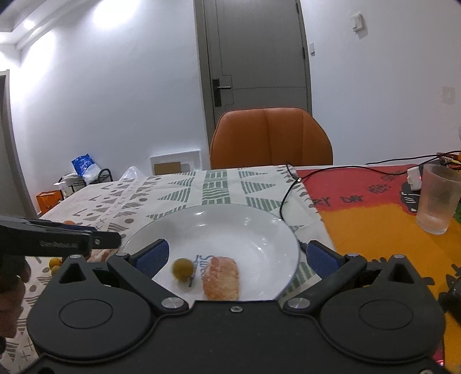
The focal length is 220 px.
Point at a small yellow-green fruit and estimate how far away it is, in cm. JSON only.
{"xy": [182, 269], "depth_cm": 22.1}
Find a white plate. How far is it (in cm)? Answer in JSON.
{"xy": [253, 230], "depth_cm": 28.2}
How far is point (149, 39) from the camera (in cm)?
139.2
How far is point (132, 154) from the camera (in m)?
1.773
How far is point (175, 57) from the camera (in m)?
1.472
